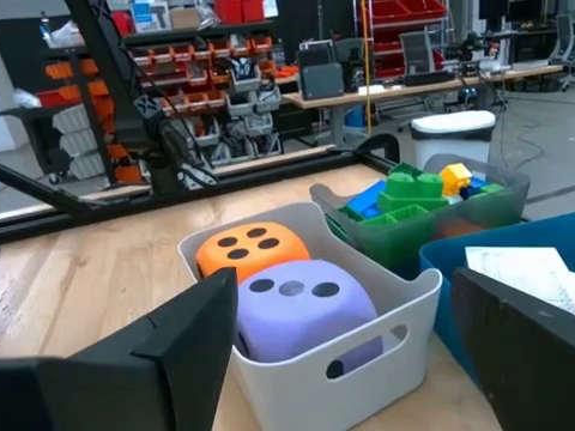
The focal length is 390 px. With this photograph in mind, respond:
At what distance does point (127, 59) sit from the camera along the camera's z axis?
593mm

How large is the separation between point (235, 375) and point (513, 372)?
9.11 inches

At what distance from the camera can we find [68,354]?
0.354 m

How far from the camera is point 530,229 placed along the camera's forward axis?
0.311 m

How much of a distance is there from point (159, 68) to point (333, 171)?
71.58 inches

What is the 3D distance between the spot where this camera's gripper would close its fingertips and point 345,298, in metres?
0.128

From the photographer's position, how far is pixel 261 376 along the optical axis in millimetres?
199

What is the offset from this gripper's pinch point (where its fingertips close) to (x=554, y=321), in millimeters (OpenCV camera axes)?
(32, 1, -40)

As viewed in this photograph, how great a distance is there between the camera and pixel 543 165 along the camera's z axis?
2979mm

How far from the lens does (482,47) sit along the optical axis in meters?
2.974

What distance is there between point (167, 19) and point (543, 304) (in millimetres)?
2430

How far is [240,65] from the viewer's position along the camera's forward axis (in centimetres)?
216.9

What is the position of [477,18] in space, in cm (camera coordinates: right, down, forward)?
(257.5, -267.2, 506.6)

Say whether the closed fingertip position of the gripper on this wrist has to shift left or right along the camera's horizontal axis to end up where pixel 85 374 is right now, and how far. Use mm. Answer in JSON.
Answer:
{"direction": "left", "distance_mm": 41}

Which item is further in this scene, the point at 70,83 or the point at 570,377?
the point at 70,83

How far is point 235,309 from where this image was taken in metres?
0.102

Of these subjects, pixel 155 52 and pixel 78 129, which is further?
pixel 78 129

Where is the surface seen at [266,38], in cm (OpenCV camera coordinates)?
(-11.6, -100.9, 221.7)

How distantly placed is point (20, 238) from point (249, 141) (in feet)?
5.902

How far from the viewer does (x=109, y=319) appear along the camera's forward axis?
394 mm

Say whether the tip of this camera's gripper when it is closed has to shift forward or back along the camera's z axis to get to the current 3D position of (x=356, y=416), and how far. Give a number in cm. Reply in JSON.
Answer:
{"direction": "forward", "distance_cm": 12.8}

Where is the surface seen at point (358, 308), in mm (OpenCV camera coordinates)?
(43, 55, 229)

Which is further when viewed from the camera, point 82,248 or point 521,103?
point 521,103

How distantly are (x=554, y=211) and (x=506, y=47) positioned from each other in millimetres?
4060

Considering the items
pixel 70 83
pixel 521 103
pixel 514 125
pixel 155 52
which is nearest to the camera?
pixel 155 52

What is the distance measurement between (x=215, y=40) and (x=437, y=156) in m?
1.974

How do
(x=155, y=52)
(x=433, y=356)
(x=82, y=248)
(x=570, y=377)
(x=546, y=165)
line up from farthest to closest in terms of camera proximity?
(x=546, y=165) → (x=155, y=52) → (x=82, y=248) → (x=433, y=356) → (x=570, y=377)
